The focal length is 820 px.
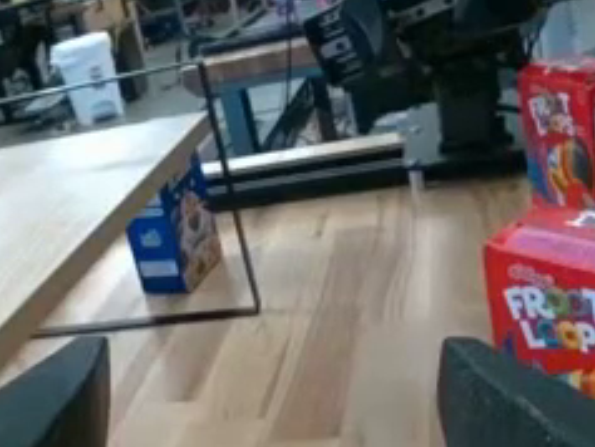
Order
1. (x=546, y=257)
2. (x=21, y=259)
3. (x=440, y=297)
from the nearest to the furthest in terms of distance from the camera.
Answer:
(x=546, y=257), (x=21, y=259), (x=440, y=297)

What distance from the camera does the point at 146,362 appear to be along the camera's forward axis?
0.536m

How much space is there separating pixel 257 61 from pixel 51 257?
1531 millimetres

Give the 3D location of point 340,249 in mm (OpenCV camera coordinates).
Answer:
(32, 21, 652)

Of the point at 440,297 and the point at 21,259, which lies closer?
the point at 21,259

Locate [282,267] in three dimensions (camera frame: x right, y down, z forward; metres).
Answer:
(-0.014, 0.035, 0.643)

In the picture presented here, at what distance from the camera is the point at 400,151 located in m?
0.804

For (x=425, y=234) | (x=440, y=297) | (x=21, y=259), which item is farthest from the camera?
(x=425, y=234)

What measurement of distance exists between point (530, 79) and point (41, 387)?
0.502 metres

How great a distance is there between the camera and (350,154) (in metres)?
0.818

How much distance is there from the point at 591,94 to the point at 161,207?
0.302 m

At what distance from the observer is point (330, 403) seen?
0.450 meters

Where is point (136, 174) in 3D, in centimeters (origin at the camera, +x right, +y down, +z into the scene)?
(-8.3, -2.5, 41.0)

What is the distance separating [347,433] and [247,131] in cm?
151.0

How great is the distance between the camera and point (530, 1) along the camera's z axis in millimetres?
535

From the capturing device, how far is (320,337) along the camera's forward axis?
524mm

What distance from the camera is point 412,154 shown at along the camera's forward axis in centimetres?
75.3

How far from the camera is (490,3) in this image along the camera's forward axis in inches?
20.97

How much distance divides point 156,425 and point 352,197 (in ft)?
1.174

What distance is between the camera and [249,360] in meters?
0.513

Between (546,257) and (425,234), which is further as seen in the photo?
(425,234)
